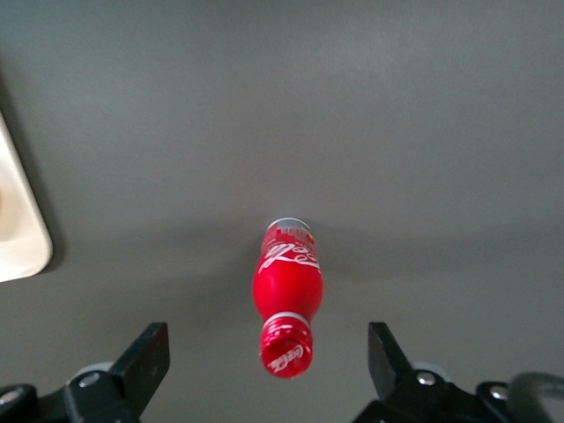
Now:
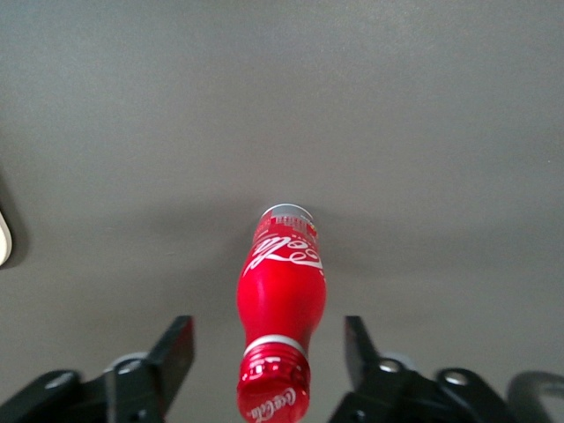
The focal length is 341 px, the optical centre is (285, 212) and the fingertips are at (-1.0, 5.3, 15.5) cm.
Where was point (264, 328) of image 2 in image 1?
[277, 308]
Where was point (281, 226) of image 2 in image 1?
[286, 235]
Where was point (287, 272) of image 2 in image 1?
[293, 269]
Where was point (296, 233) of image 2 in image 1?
[298, 241]
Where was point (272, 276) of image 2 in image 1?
[282, 272]
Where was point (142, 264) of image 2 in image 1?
[163, 270]
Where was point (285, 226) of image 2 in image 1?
[289, 236]
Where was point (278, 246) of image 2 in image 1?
[285, 250]
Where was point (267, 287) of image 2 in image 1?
[278, 280]
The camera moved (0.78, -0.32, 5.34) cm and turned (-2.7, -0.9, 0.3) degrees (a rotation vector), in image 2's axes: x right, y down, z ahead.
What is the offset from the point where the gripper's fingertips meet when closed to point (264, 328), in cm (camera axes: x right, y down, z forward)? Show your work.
Same point in image 1: (277, 308)
Lens distortion: small
Without the rotation = (277, 308) rotated by (2.7, 0.9, -0.3) degrees = (283, 291)
Shift in y = 291 − 328 = -37 px
Pixels from centre = 291 − 212 = 79 px
Depth = (focal length × move down − pixels from centre × move ahead) ÷ shift = (341 × (-0.32) − 79 × 5.34) ÷ (-37) = (-109.12 − 421.86) ÷ (-37) = -530.98 ÷ (-37) = 14.4 cm
Right of the camera = (x − centre x) × depth ÷ focal length = (264 − 285) × 14.4 ÷ 341 = -0.9 cm
Down from the camera = (y − centre y) × depth ÷ focal length = (328 − 212) × 14.4 ÷ 341 = 4.9 cm
From the fingertips = (right, down, depth) − fingertips = (-0.9, 4.9, 14.4) − (-1.0, 5.3, 15.5) = (0.1, -0.4, -1.1) cm
Between the fingers? yes
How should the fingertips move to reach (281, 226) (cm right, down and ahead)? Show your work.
Same point in image 1: (286, 235)
Lens distortion: small
Without the rotation = (286, 235) rotated by (2.7, 0.9, -0.3) degrees = (291, 219)
Shift in x = 291 − 281 = 10 px
Pixels from centre = 291 − 285 = 6 px
Depth = (focal length × move right − pixels from centre × move ahead) ÷ shift = (341 × 0.78 − 6 × 5.34) ÷ 10 = (265.98 − 32.04) ÷ 10 = 233.94 ÷ 10 = 23.4 cm
Right of the camera = (x − centre x) × depth ÷ focal length = (281 − 285) × 23.4 ÷ 341 = -0.3 cm
Down from the camera = (y − centre y) × depth ÷ focal length = (226 − 212) × 23.4 ÷ 341 = 1.0 cm
From the fingertips = (right, down, depth) − fingertips = (-0.3, 1.0, 23.4) − (-1.0, 5.3, 15.5) = (0.7, -4.3, 7.9) cm
Between the fingers? no
